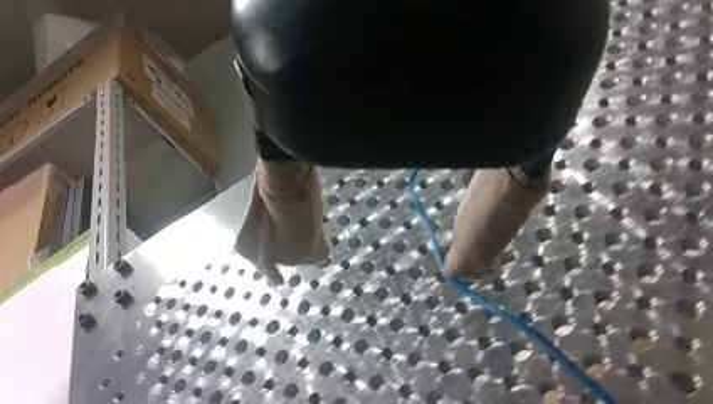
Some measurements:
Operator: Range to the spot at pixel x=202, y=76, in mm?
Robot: 2154 mm
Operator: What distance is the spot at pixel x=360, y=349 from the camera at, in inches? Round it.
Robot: 9 in
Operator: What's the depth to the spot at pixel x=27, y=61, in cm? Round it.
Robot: 185 cm
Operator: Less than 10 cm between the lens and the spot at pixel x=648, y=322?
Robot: no
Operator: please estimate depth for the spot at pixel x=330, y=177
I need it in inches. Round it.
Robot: 13 in
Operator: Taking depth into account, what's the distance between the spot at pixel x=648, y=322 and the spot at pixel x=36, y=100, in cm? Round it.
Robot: 182 cm
